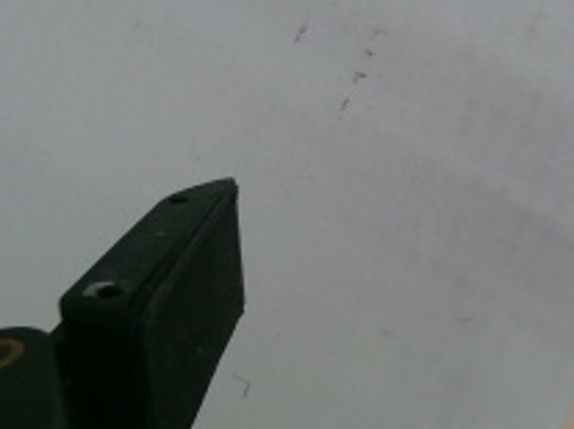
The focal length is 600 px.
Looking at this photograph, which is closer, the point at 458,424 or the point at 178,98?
the point at 458,424

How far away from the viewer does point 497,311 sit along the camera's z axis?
0.203m

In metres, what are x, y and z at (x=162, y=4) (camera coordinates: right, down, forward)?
(-0.046, -0.081, 0.237)

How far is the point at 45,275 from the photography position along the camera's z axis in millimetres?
241

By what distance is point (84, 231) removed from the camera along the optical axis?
23.9cm

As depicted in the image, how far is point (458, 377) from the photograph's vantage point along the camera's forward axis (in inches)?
8.07

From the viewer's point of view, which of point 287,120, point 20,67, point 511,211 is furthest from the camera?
point 20,67

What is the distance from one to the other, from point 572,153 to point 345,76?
0.285 feet

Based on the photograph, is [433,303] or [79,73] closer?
[433,303]

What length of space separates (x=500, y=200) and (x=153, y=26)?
14.6 cm

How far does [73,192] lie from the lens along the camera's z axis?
241 mm

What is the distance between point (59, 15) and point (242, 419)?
0.550ft

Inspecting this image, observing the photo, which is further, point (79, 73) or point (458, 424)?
point (79, 73)

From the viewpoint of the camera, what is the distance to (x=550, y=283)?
19.9 centimetres

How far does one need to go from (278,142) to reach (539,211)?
0.097 metres

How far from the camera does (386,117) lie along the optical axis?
215mm

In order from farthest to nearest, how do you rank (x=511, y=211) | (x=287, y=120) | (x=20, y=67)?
(x=20, y=67), (x=287, y=120), (x=511, y=211)

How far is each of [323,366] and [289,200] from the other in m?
0.060

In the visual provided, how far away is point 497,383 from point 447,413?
0.020 meters

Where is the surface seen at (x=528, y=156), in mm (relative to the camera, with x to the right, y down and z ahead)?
(86, -21, 203)

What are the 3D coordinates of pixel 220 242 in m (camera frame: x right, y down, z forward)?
(-0.009, 0.004, 0.094)

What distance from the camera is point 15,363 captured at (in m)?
0.070

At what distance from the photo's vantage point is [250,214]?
0.225 metres
